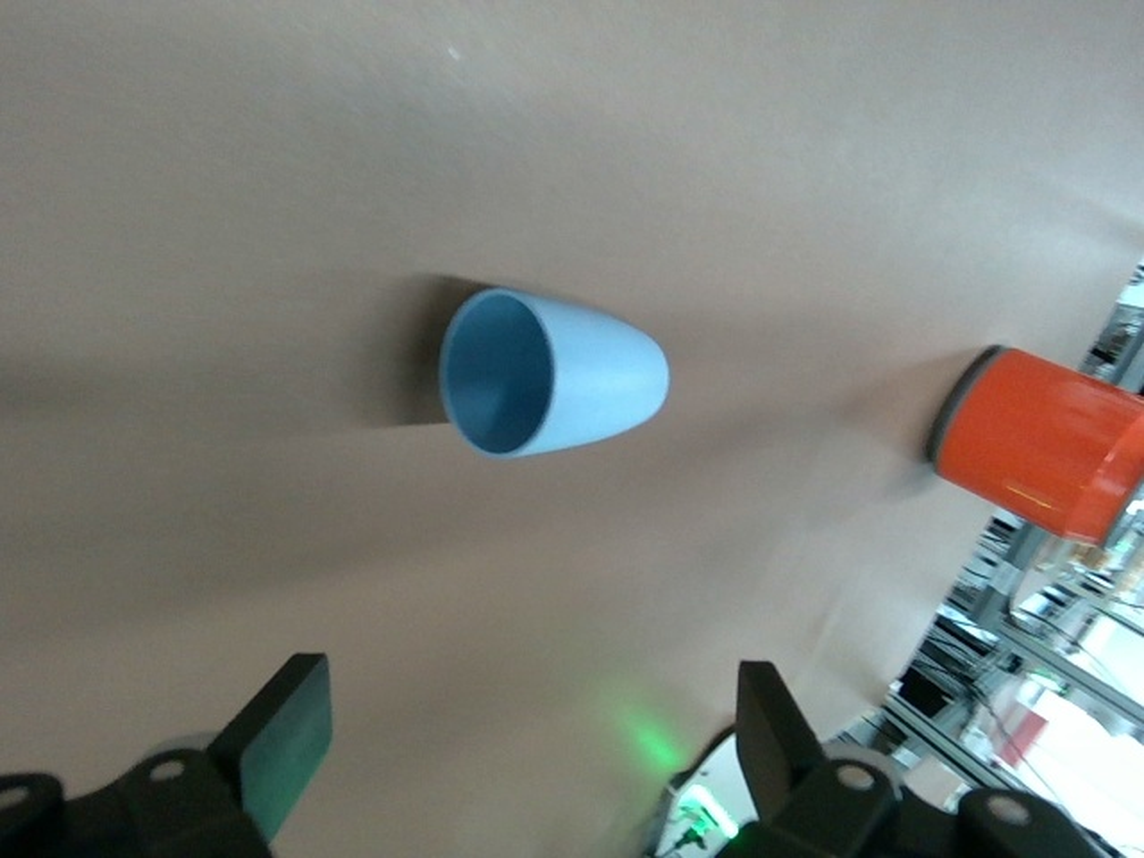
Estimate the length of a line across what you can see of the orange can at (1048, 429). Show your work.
True size ≈ 16.9 cm
Opposite edges: (1012, 511), (1074, 372)
Apparent size = √((1074 - 1012)² + (511 - 372)²) = 152 px
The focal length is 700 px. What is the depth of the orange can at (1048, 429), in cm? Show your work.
Distance from the camera = focal length · true size / apparent size = 700 · 16.9 / 152 = 77.8 cm
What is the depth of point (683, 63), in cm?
35.3
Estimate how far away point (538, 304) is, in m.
0.306
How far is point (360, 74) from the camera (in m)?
0.261
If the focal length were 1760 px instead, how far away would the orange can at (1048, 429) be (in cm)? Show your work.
Distance from the camera = focal length · true size / apparent size = 1760 · 16.9 / 152 = 195.7 cm
